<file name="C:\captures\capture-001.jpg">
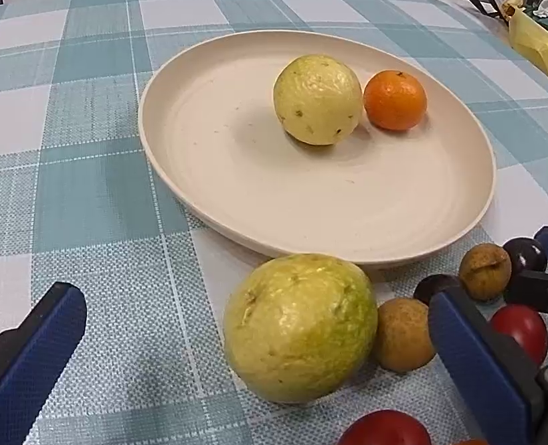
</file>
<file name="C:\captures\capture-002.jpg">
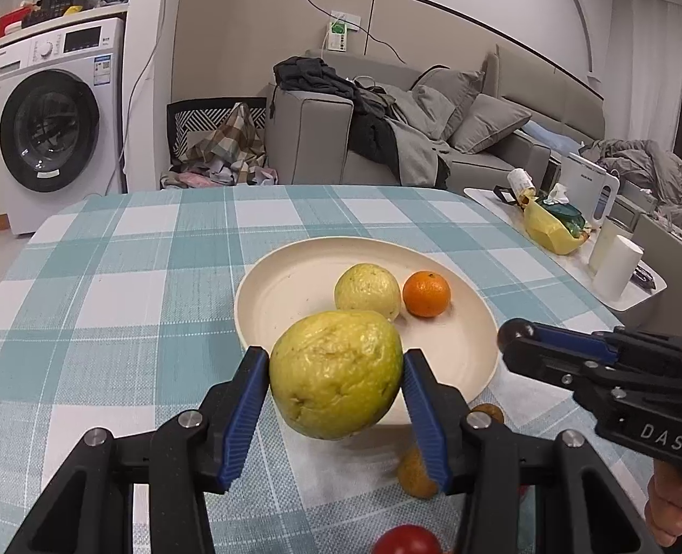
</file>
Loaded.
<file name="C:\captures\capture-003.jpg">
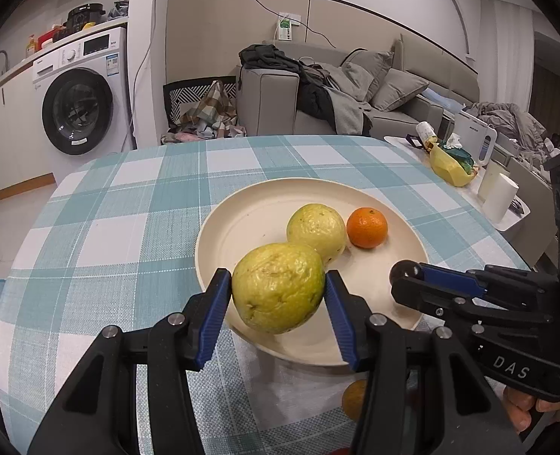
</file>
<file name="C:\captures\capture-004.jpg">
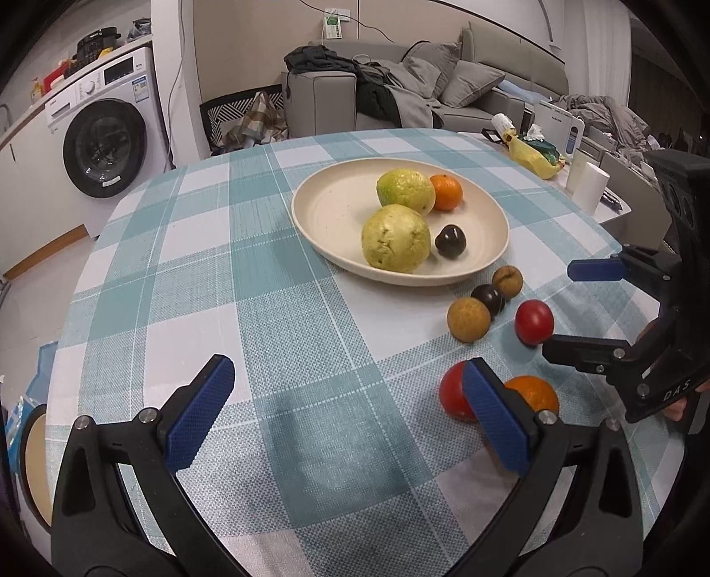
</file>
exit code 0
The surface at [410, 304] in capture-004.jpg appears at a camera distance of 18 cm.
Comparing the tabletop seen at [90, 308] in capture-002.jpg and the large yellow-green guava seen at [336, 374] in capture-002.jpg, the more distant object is the tabletop.
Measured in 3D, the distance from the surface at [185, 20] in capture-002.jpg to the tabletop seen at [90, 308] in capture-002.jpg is 164 cm.
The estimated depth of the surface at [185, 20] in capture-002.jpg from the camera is 111 cm.
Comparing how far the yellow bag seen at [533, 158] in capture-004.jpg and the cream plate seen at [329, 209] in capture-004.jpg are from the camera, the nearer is the cream plate.
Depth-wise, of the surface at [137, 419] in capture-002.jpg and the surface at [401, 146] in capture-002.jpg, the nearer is the surface at [137, 419] in capture-002.jpg.
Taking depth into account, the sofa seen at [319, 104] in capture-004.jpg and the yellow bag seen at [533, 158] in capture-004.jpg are 78 cm apart.
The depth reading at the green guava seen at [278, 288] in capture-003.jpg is 10 cm.
